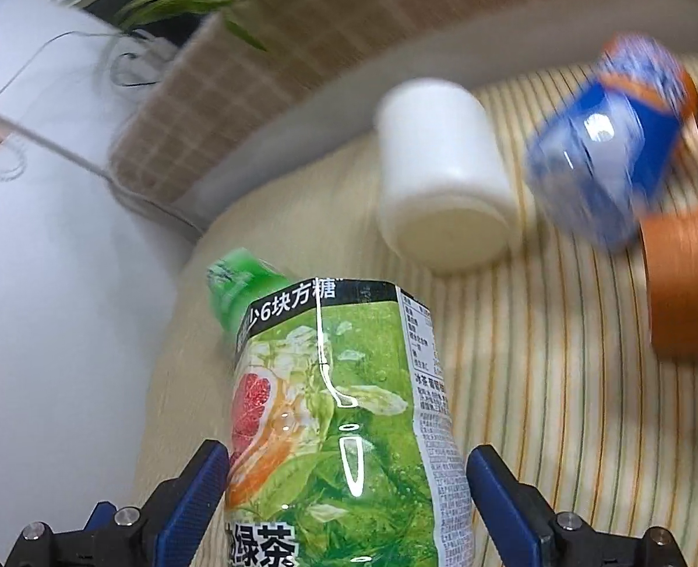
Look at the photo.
Verify: the green tea-label cup at (342,455) has smaller depth from the camera than the blue-label cup at (610,147).

Yes

What distance separates the surface at (444,163) from the camera?

In this image, the depth of the surface at (444,163) is roughly 152mm.

Find which of the surface at (573,489) and the surface at (299,148) lies farther from the camera.

Checking the surface at (573,489) against the surface at (299,148), the farther from the camera turns out to be the surface at (299,148).

How far does the surface at (370,341) lie from the point of view of this shot?

The distance between the lens and the surface at (370,341) is 103mm.

The surface at (256,340) and the surface at (502,95): which is further from the camera?

Of the surface at (256,340) and the surface at (502,95), the more distant from the viewpoint is the surface at (502,95).

Tell me how far into the scene the surface at (443,254) sits, measured from the camera.

The surface at (443,254) lies at roughly 187mm from the camera.

